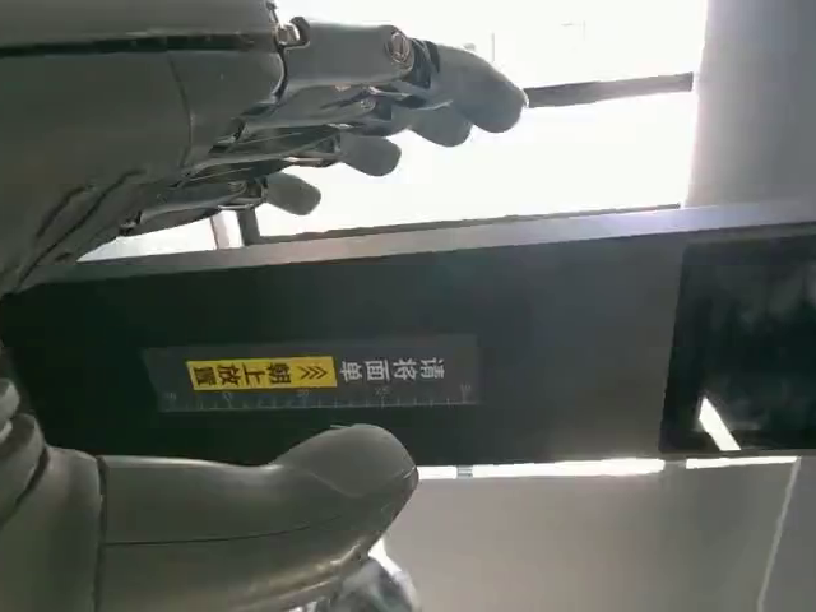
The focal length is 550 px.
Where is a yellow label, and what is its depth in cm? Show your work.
Pixel: (268, 372)
Opposite edges: (190, 375), (334, 371)
Apparent size = sqrt((334 - 190)^2 + (375 - 371)^2) = 144 px
True size ≈ 8.7 cm
Distance from the camera = focal length * true size / apparent size = 550 * 8.7 / 144 = 33.2 cm
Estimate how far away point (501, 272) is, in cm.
27.3
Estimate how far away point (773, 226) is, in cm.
24.7
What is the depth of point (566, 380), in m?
0.29
